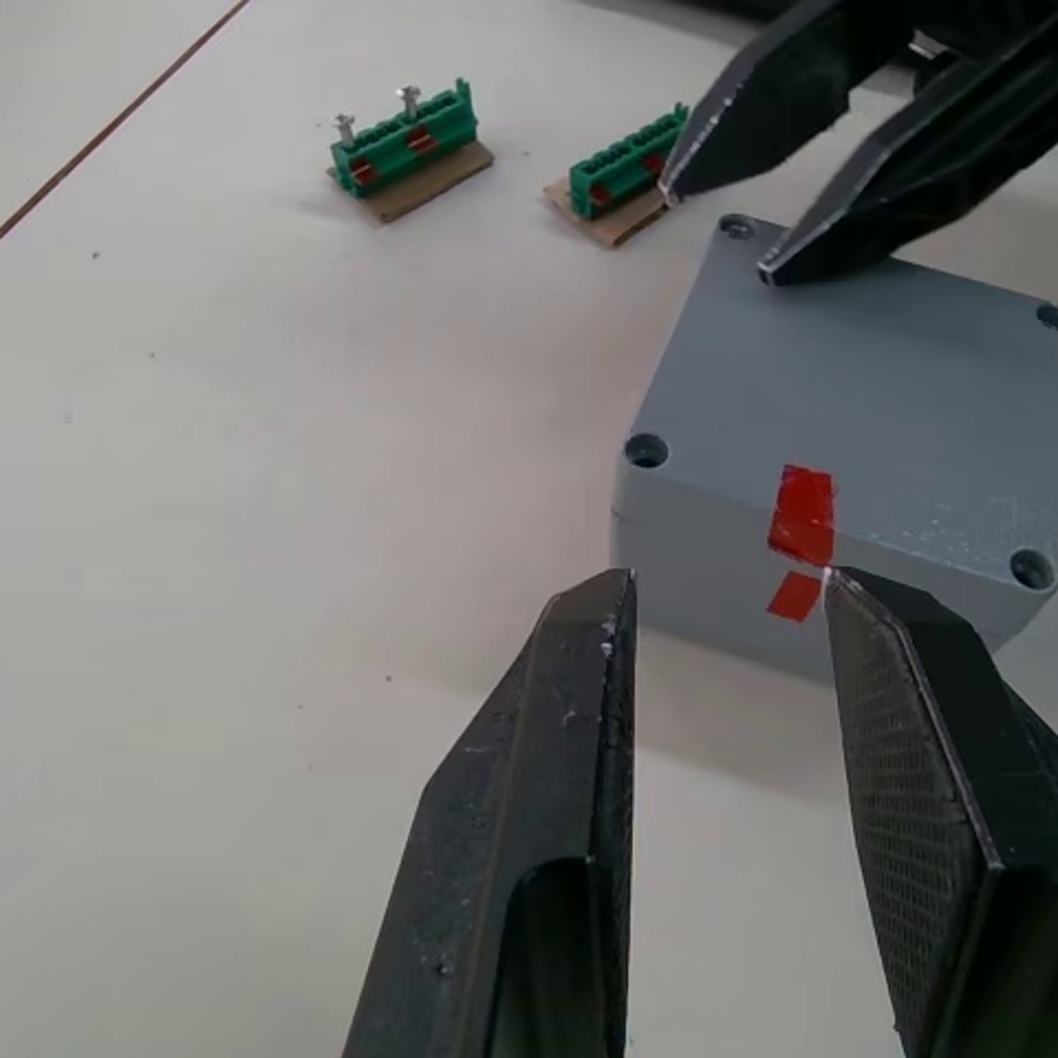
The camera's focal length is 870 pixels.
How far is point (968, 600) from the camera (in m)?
0.15
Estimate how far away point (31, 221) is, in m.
0.24
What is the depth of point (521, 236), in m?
0.26
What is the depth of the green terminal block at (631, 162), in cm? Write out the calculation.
Physical size ≈ 1.6 cm
Opposite edges: (619, 141), (647, 189)
Size in pixels = √((647 − 619)² + (189 − 141)²) = 56 px
Depth = focal length × physical size ÷ size in pixels = 870 × 1.6 ÷ 56 = 24.9 cm
